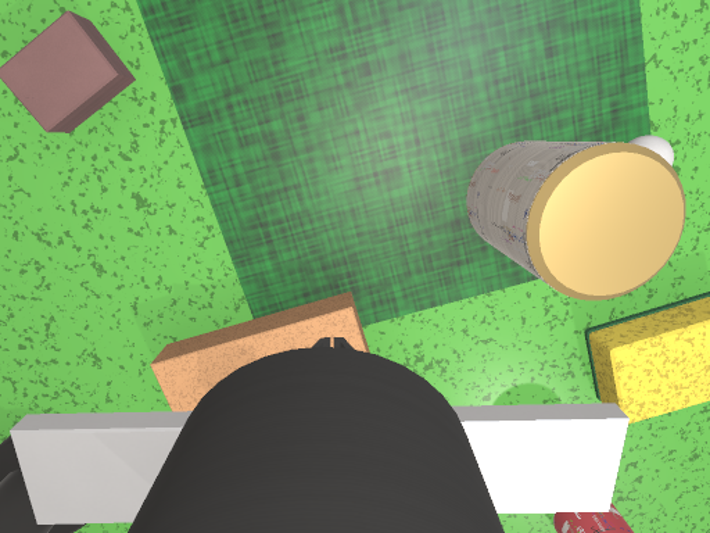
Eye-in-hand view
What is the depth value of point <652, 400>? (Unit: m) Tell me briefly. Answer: Depth: 0.316 metres.
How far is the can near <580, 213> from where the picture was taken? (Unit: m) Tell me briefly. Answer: Approximately 0.200 metres.
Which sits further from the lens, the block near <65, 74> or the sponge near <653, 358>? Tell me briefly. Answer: The sponge, by depth.
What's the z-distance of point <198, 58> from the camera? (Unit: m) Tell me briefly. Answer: Estimated at 0.277 metres.
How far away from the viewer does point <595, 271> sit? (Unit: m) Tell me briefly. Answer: Roughly 0.208 metres from the viewpoint.
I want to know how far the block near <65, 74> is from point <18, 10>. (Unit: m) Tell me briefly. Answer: Just about 0.059 metres.
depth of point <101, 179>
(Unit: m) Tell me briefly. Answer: Looks like 0.298 metres.
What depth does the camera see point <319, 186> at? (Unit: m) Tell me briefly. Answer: I'd say 0.301 metres.
